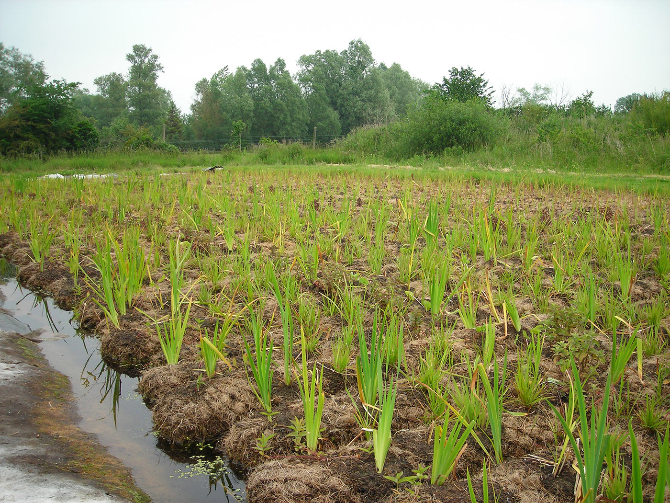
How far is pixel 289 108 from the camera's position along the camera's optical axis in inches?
1543

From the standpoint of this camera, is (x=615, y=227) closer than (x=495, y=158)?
Yes

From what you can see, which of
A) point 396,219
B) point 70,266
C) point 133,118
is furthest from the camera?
point 133,118

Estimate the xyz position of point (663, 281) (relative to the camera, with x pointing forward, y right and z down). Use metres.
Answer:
(3.16, 2.27, 0.21)

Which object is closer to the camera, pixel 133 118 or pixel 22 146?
pixel 22 146

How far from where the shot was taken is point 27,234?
4.74 metres

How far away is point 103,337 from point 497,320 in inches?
95.7

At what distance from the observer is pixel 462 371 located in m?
2.26

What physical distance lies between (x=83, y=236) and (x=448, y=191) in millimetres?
4408

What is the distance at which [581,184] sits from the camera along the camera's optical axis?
6.68 m

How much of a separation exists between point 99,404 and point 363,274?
1903 mm

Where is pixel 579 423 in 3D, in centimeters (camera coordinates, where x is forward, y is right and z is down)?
(183, 98, 69)

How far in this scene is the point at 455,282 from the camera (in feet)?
10.6

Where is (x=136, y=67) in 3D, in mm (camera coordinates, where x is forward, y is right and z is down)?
(42125, -18345, -16977)

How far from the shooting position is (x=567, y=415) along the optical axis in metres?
1.71

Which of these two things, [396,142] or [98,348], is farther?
[396,142]

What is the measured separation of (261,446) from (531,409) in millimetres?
1182

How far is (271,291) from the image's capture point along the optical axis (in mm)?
3137

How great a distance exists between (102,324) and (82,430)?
3.61 ft

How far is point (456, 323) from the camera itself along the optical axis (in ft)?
8.90

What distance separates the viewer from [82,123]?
54.4ft

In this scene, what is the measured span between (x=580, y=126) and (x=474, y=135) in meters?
2.64

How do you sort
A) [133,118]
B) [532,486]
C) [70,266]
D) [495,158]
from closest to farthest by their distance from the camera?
[532,486]
[70,266]
[495,158]
[133,118]
